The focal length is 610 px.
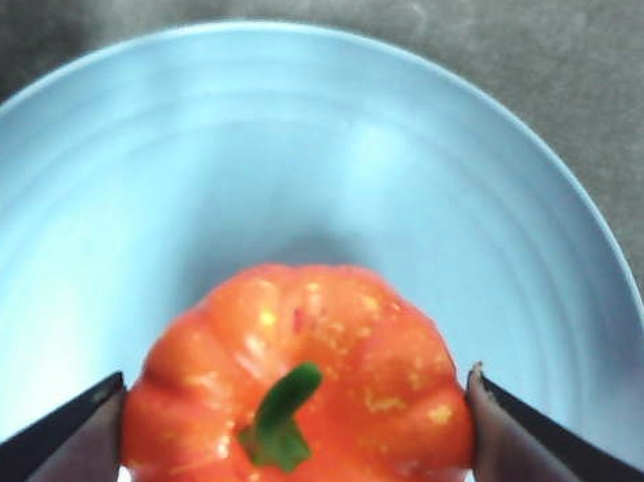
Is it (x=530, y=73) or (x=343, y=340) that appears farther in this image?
(x=530, y=73)

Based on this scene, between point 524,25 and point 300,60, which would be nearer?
point 300,60

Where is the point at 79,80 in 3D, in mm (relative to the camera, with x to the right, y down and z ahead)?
(-60, -39, 150)

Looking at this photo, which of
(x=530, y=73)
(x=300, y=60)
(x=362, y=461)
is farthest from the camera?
(x=530, y=73)

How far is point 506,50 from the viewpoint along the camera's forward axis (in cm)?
19.0

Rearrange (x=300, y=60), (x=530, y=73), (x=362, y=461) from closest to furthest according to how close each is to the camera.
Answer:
(x=362, y=461) < (x=300, y=60) < (x=530, y=73)

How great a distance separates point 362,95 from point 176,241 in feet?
0.214

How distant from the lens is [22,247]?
0.534ft

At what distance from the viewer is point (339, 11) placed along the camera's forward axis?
0.185 metres

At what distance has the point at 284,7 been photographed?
18.4 cm

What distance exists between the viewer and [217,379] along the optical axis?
115 millimetres

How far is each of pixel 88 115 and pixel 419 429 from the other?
11.2 cm

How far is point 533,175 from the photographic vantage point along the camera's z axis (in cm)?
16.7

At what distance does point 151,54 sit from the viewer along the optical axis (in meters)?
0.153

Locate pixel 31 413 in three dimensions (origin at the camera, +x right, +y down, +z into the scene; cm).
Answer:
(-8.0, 4.7, 16.3)

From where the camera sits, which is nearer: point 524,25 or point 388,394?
point 388,394

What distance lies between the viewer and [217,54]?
159mm

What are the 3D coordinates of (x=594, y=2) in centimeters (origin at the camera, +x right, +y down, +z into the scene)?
(8.3, -7.3, 19.5)

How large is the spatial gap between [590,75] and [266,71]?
10.1cm

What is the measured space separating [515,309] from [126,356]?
11.2cm

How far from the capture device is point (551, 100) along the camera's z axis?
0.191m

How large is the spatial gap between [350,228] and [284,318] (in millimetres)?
61

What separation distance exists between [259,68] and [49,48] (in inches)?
2.46
